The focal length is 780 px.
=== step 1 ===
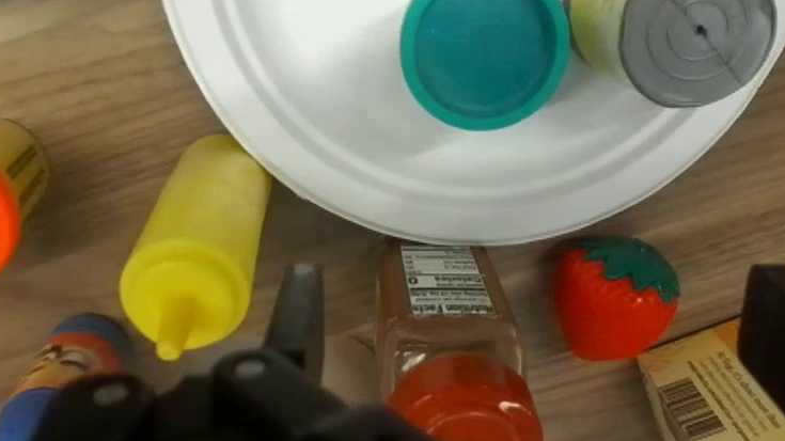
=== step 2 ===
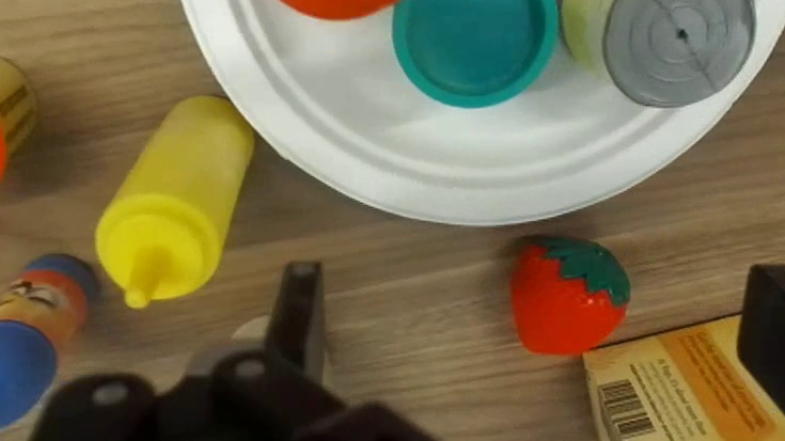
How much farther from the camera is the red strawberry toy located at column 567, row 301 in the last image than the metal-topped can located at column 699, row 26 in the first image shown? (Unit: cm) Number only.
7.4
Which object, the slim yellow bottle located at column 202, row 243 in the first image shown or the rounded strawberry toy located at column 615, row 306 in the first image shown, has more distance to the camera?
rounded strawberry toy
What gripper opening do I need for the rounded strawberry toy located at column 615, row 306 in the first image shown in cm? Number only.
4.5
